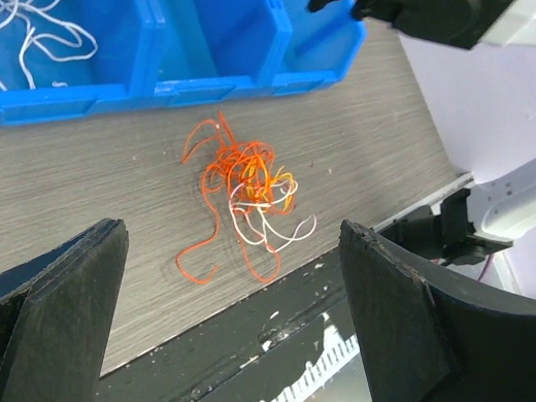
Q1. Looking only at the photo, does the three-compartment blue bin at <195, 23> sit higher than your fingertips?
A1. Yes.

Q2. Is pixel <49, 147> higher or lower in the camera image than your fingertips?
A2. Higher.

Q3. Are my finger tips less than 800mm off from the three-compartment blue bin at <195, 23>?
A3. Yes.

